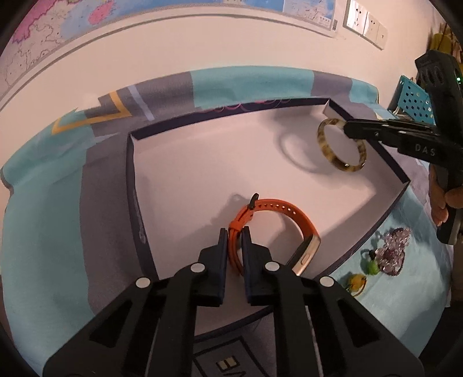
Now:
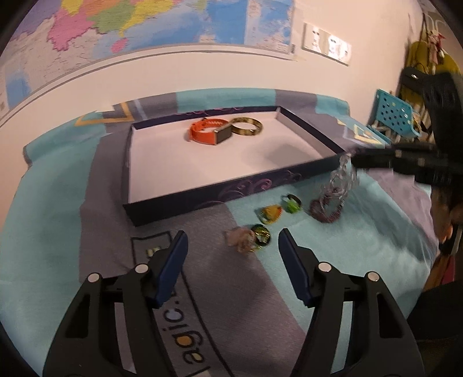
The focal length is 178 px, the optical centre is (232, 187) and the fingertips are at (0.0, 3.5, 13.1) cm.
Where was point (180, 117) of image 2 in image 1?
[202, 115]
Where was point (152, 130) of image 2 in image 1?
[163, 140]
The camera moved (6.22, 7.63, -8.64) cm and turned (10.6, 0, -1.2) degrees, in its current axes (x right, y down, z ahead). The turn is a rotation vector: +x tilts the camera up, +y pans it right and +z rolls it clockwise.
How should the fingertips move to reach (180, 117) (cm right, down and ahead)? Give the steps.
Match in image 1: (202, 115)
Lens distortion: too large to triangulate
Depth by eye ≈ 28.0 cm
Right of the camera ≈ -9.0 cm
Down from the camera ≈ -12.1 cm
Offset = (right, down, depth) - fingertips = (-9.0, -12.1, 28.0) - (0.0, 3.5, 13.1) = (-9.0, -15.6, 14.9) cm
Between the fingers? no
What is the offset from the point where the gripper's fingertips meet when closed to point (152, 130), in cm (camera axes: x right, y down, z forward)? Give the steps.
Match in image 1: (163, 140)
Lens distortion: too large to triangulate
Depth by eye ≈ 26.9 cm
Right of the camera ≈ -13.5 cm
Down from the camera ≈ -9.5 cm
Offset = (right, down, depth) - fingertips = (-13.5, -9.5, 26.9) - (0.0, 3.5, 13.1) = (-13.5, -13.0, 13.8) cm
Between the fingers? no
